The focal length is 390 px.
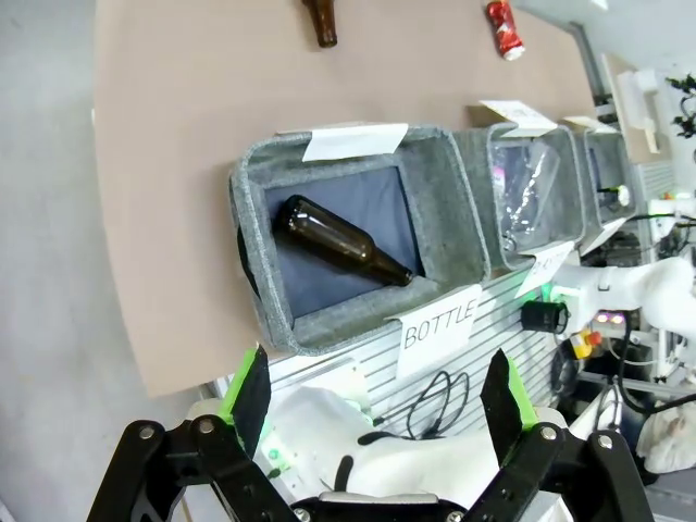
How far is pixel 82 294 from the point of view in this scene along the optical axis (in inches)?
40.51

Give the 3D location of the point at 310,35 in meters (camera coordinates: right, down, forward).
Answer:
(-0.054, -0.324, 0.485)

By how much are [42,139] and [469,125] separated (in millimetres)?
1243

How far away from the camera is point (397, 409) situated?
0.730 metres

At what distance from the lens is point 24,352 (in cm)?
91.9

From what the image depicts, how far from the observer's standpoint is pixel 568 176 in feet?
2.226

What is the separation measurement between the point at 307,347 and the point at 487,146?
37.0cm

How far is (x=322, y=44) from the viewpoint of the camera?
1.530 ft

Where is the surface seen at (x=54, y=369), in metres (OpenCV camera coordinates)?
(-0.927, 0.322, 0.971)

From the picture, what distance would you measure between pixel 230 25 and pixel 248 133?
0.155 m

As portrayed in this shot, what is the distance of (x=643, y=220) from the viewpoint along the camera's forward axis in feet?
5.140

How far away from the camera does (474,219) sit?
1.629 ft

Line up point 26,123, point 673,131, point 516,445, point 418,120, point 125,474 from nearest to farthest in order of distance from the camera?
point 125,474, point 516,445, point 418,120, point 26,123, point 673,131

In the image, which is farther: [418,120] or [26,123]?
[26,123]

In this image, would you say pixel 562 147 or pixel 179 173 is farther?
pixel 562 147

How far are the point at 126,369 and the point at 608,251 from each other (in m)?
2.860

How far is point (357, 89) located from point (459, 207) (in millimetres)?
220

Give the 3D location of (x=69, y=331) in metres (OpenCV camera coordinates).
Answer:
(-0.873, 0.200, 1.003)

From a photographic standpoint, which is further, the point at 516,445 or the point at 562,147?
the point at 562,147

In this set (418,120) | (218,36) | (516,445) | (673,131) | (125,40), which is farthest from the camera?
(673,131)

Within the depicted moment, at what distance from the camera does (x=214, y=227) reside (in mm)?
431

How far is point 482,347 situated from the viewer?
0.865m

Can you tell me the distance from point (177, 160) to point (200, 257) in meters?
0.114
